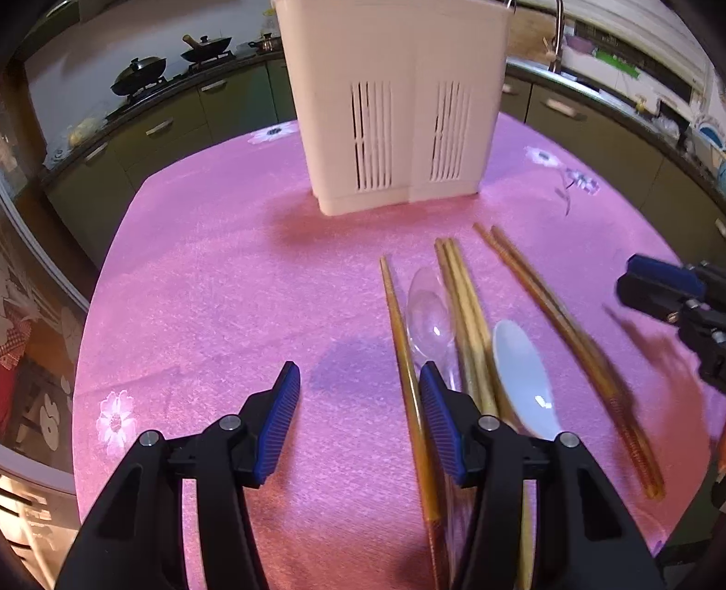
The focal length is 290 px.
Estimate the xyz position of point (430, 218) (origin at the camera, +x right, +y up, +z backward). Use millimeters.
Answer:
(49, 55, -198)

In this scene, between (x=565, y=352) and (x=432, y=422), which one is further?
(x=565, y=352)

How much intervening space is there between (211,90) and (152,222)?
4.169ft

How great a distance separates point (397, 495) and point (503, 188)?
9.67 inches

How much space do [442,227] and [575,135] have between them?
27.49 inches

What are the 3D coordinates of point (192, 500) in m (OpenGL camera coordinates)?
(-0.082, -0.098, -0.092)

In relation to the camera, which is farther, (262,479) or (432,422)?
(432,422)

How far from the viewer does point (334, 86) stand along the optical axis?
124mm

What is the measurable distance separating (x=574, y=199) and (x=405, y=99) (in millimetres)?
205

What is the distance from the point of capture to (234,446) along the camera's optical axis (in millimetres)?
69

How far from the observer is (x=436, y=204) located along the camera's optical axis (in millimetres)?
208

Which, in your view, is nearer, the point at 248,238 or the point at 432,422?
the point at 432,422

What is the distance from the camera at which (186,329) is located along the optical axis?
150 millimetres

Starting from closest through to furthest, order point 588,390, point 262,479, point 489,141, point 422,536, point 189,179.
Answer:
1. point 262,479
2. point 422,536
3. point 588,390
4. point 489,141
5. point 189,179

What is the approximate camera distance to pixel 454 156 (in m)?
0.179

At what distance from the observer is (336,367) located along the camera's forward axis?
135mm

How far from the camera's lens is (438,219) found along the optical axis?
197mm

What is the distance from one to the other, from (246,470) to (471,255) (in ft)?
0.553

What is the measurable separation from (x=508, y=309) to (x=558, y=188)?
18.4 cm

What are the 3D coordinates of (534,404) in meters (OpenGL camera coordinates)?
(0.080, -0.051, -0.108)

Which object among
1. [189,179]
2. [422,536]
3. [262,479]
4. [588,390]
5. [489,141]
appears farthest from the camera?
[189,179]

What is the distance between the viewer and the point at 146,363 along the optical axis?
0.136m

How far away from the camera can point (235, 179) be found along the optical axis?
254 millimetres
